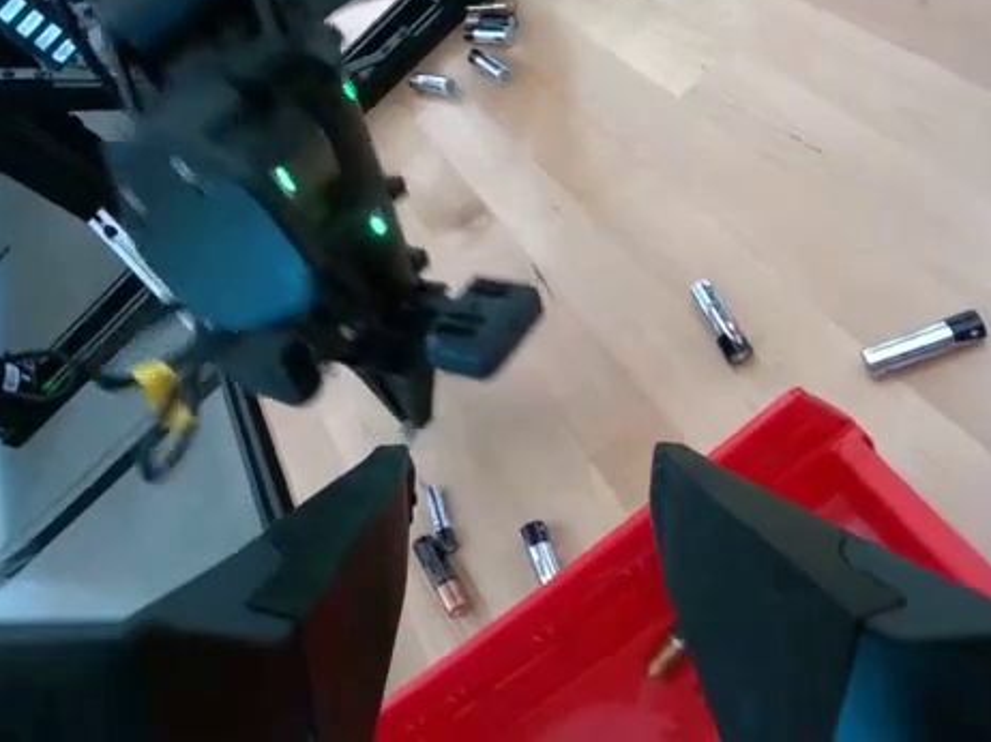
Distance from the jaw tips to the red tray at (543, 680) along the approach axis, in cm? roughly 15.3cm
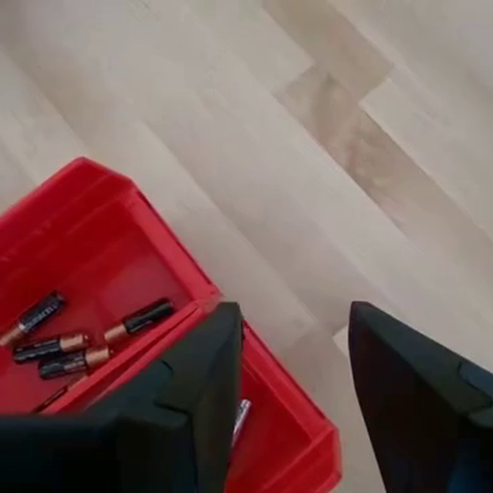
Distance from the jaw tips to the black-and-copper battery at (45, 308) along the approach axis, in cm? roughly 17.5cm
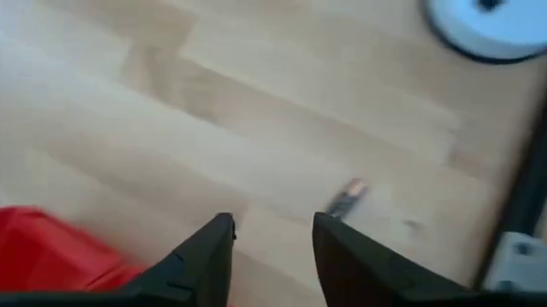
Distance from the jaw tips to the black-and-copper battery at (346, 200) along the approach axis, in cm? roughly 14.6cm
